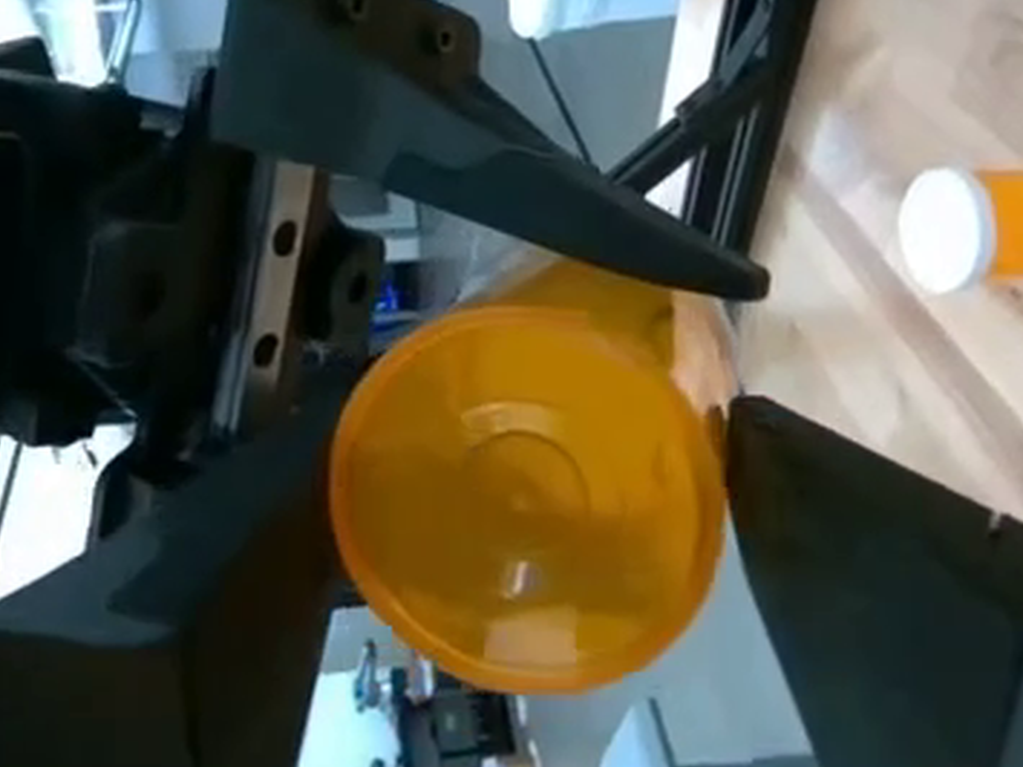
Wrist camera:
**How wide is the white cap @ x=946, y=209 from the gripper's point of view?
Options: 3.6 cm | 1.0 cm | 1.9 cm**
3.6 cm

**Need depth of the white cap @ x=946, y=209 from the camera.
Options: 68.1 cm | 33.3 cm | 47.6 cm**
33.3 cm

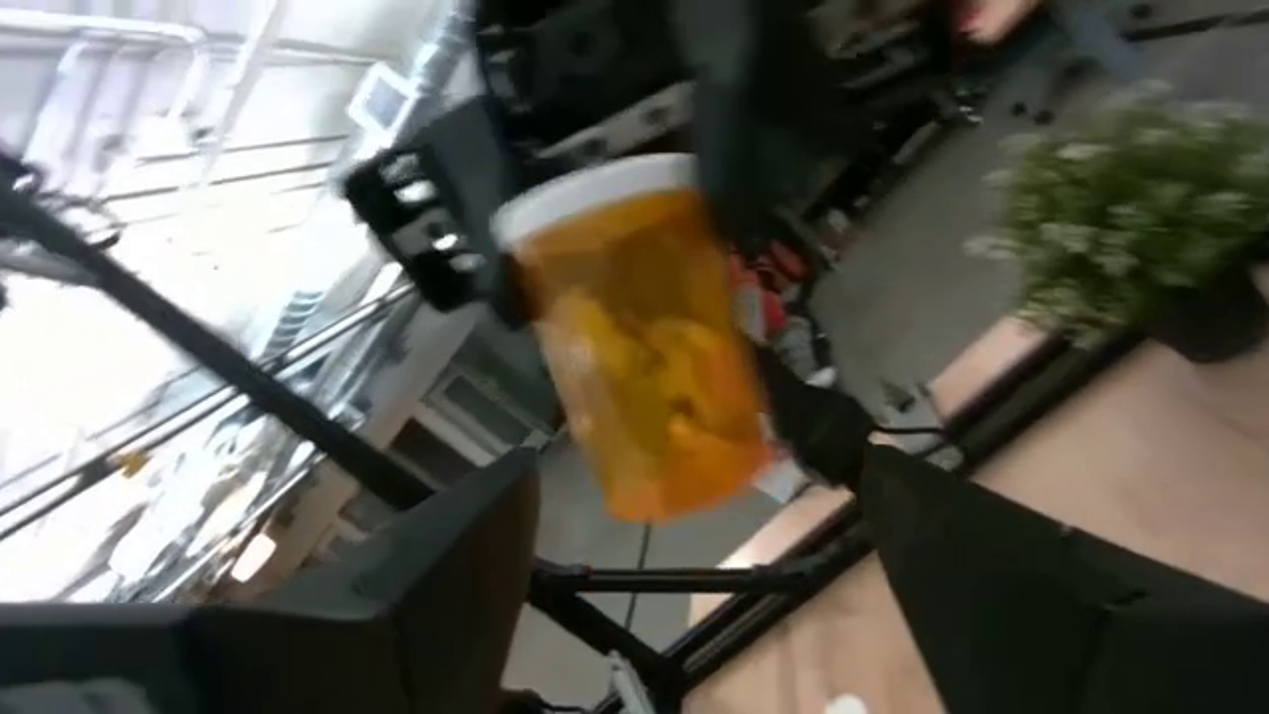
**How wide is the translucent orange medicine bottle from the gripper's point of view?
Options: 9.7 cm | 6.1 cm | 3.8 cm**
3.8 cm

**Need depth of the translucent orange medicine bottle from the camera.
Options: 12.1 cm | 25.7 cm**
12.1 cm

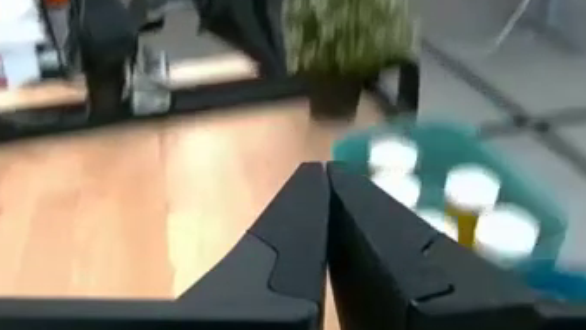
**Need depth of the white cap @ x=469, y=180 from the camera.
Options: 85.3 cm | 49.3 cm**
49.3 cm

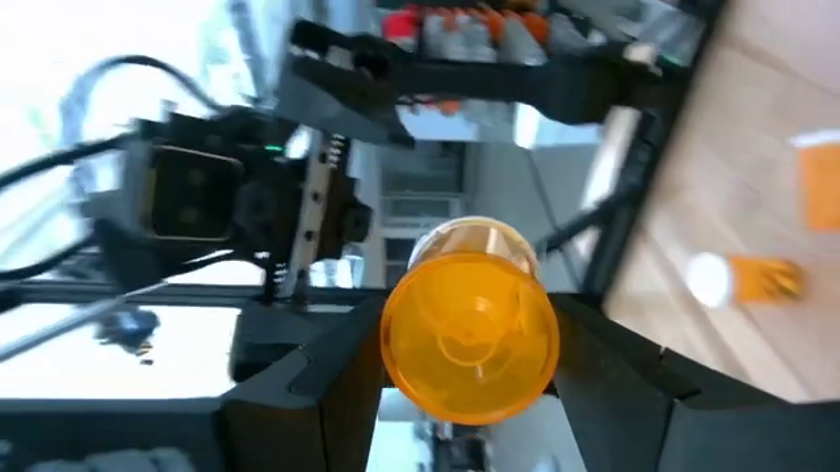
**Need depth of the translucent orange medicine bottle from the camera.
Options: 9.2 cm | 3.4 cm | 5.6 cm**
9.2 cm

